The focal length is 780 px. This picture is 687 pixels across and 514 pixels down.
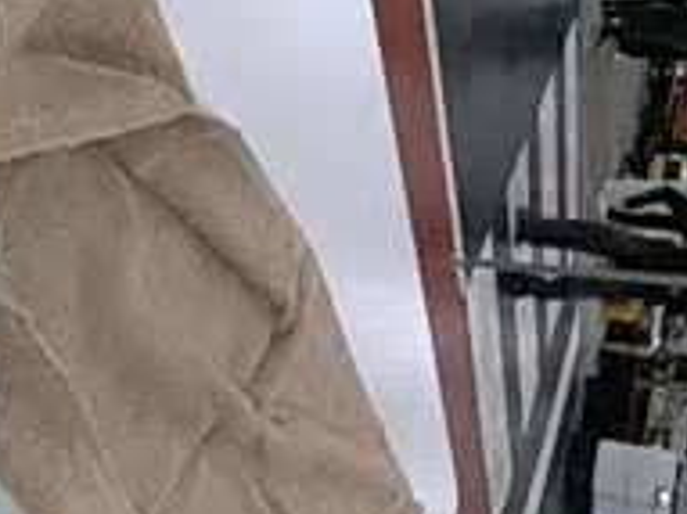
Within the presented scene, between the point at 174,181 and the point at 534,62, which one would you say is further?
the point at 534,62

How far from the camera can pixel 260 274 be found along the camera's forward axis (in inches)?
17.47

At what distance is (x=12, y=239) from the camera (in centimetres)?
31.3

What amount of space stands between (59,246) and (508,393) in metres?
5.36

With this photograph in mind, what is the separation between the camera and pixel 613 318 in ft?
29.93

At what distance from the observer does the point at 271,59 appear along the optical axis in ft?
1.61

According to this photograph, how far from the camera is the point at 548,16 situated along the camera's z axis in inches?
216.72

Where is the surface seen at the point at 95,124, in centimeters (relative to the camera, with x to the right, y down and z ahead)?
(-10.2, -5.5, 31.3)

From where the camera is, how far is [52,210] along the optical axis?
32.9 cm

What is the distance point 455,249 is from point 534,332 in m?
2.48

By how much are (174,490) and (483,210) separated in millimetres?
4027

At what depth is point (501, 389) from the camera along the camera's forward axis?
5.20 m

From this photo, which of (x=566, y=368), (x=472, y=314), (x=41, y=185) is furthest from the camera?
(x=566, y=368)

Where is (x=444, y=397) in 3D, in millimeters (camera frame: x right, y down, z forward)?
(491, 701, 3921)

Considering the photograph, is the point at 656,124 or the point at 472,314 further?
the point at 656,124

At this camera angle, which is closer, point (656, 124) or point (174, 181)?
point (174, 181)

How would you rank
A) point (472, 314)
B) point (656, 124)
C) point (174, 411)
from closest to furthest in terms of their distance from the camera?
point (174, 411)
point (472, 314)
point (656, 124)

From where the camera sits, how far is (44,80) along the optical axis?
299 millimetres

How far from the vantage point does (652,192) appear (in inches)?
290.84

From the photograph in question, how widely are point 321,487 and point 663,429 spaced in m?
9.89

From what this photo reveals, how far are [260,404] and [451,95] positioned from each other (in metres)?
3.29

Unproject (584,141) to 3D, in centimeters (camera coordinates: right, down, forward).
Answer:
(210.8, -101.0, 724.5)

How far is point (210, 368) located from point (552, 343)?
680.8 centimetres
